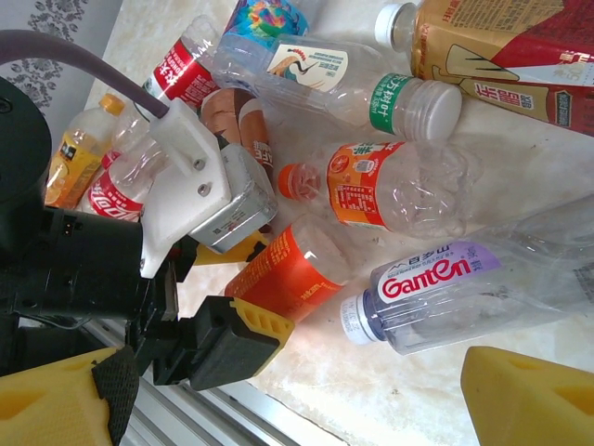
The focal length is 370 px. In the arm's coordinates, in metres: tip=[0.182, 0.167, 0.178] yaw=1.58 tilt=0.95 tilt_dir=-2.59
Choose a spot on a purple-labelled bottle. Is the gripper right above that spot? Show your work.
Purple-labelled bottle: at (436, 280)
Where the gripper would land: (455, 353)
Offset right in the image ~ 0.007 m, after correcting for the viewing angle (in raw pixels, the point is left of the landing spot)
Offset up in the image ~ 0.037 m
Image right, in the arm's axes = (cos(yaw), sin(yaw)) = (cos(1.58), sin(1.58)) = (-0.009, 1.000)
Image up, in the arm's axes = (-sin(yaw), cos(yaw)) = (-1.000, -0.009)
Move = offset right * image right + offset up * image up = 0.007 * (-0.009, 1.000) + 0.037 * (-1.000, -0.009) = (-0.037, 0.007) m
Goal = tip + move = (0.182, 0.167) + (-0.037, 0.007) = (0.145, 0.174) m
Length of the move = sqrt((-0.037)**2 + 0.007**2) = 0.038 m
Lined up (within 0.02 m)? 0.038 >= 0.02, so no
